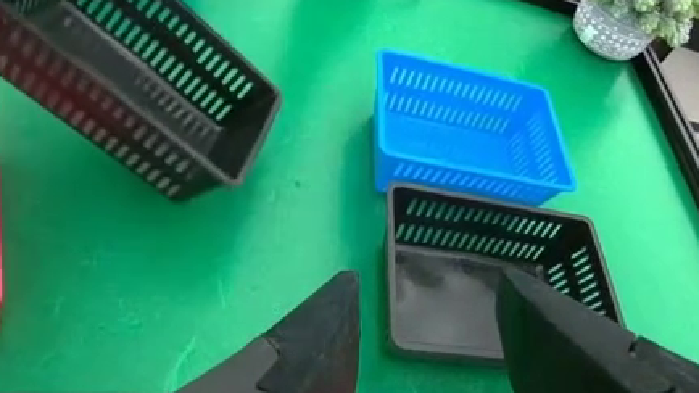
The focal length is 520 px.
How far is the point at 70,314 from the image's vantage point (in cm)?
28.3

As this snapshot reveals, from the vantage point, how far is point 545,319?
0.262 ft

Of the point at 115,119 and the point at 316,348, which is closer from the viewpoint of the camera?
the point at 316,348

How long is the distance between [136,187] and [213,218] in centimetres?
5.2

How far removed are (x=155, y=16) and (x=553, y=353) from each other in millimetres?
327

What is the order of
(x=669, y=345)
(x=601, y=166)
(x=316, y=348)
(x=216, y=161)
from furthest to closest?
(x=601, y=166)
(x=669, y=345)
(x=216, y=161)
(x=316, y=348)

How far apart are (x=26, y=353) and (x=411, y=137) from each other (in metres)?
0.295

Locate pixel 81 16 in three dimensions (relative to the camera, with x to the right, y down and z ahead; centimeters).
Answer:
(-16.4, -11.0, 32.9)

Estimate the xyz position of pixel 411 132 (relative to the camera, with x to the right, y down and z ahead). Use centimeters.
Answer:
(5.2, -5.3, 43.2)

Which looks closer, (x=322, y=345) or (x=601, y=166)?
(x=322, y=345)

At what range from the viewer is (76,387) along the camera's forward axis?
10.35 inches

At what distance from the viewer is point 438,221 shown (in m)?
0.345

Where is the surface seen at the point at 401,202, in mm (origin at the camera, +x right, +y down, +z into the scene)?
(34, 4, 331)

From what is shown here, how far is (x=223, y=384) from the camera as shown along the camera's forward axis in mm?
61

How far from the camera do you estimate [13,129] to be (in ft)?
1.124

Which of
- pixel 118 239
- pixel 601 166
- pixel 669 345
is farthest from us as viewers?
pixel 601 166

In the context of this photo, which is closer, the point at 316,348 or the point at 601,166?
the point at 316,348

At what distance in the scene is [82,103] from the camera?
0.278 m

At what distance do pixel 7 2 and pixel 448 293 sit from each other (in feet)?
0.979

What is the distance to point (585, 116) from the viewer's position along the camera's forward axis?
0.519m

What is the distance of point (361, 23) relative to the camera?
515 millimetres

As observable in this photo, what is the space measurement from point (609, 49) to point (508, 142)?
0.236 meters

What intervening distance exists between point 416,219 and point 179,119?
0.172 meters
